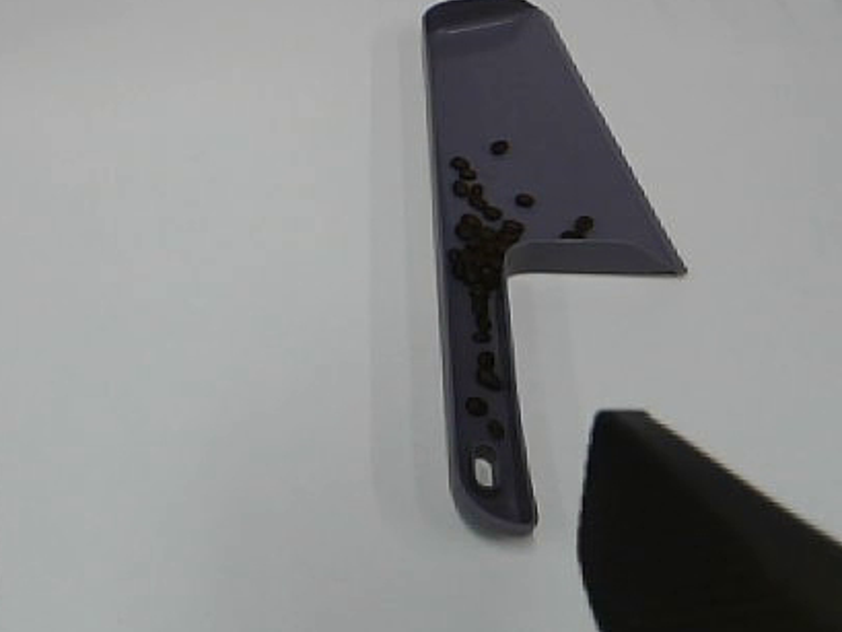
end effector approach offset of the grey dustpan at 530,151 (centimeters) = 39.8
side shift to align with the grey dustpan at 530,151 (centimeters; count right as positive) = +13.5
